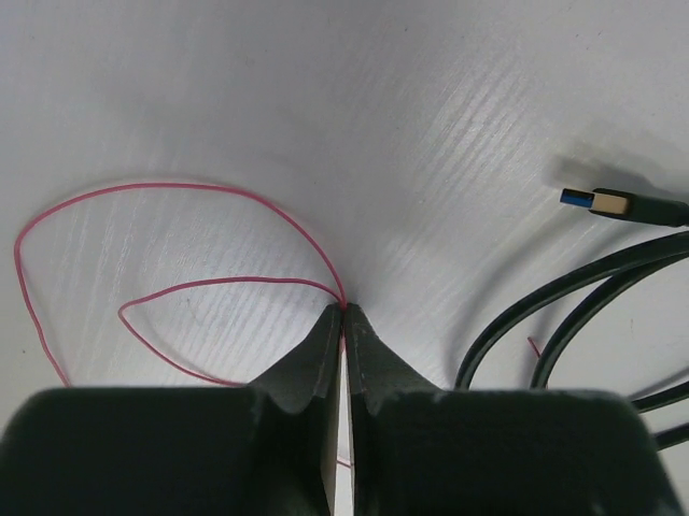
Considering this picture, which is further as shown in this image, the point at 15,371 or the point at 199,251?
the point at 15,371

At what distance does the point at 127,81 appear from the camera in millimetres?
105

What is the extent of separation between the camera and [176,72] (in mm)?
104

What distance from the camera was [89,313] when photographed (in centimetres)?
14.7

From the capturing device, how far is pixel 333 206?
0.13 m

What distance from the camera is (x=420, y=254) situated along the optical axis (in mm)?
137

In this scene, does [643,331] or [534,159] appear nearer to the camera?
[534,159]

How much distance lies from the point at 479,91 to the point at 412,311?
75mm

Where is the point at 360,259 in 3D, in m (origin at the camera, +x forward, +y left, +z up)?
(0.137, -0.004, 0.002)

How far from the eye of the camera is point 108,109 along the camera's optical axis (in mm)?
109

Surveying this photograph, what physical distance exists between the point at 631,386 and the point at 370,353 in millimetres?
144

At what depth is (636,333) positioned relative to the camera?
0.526 feet

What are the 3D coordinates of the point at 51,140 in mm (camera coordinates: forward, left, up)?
(113, 80, 34)

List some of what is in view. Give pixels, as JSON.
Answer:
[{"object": "hair-thin red wire", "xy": [183, 185]}]

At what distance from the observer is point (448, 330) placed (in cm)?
15.6

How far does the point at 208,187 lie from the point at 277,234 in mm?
25

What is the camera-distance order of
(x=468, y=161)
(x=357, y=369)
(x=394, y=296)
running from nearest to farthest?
1. (x=357, y=369)
2. (x=468, y=161)
3. (x=394, y=296)

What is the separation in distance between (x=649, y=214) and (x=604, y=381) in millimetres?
89
